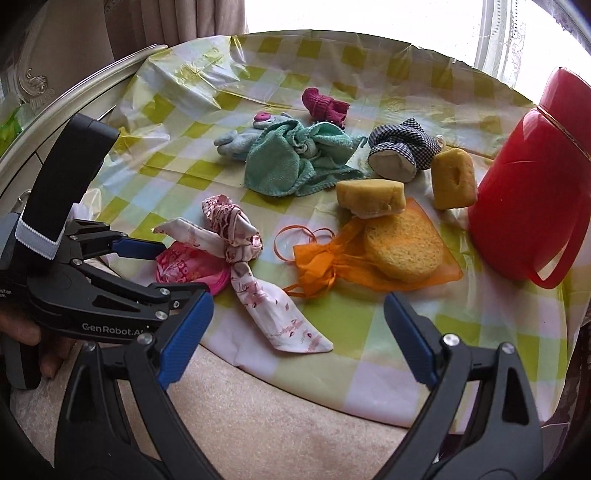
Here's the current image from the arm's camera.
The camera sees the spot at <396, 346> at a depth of 149 mm.
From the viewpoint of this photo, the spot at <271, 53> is 449 mm away.
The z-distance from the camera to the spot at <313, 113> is 355 mm.
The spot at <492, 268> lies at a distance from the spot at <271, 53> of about 632 mm.
